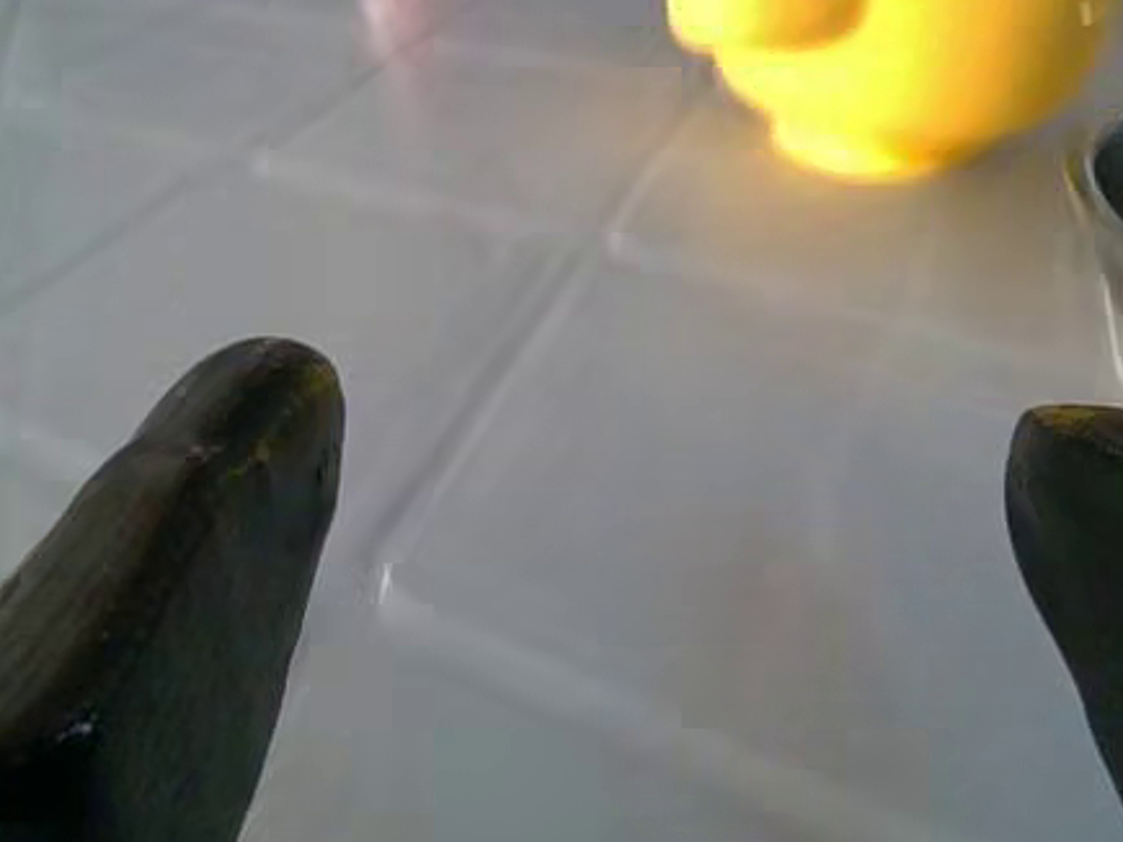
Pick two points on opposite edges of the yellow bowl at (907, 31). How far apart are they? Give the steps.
Real span ≈ 9.8 cm
Edges: (671, 28), (1105, 35)
Span in pixels = √((1105 − 671)² + (35 − 28)²) = 434 px
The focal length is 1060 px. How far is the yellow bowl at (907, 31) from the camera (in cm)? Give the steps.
Depth = focal length × real span ÷ span in pixels = 1060 × 9.8 ÷ 434 = 23.9 cm
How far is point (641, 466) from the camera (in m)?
0.172
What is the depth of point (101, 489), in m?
0.073
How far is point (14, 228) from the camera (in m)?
0.246
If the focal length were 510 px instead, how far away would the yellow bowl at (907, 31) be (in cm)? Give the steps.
Depth = focal length × real span ÷ span in pixels = 510 × 9.8 ÷ 434 = 11.5 cm
